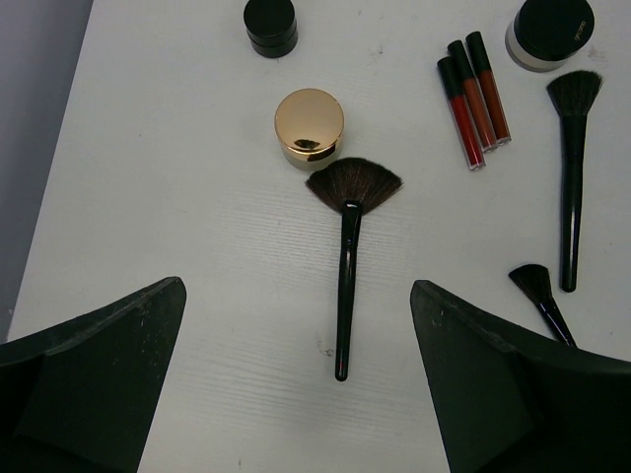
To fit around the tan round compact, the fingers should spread 5.3 centimeters.
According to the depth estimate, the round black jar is 32.5 centimeters from the camera.
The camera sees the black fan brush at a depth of 32.1 centimeters.
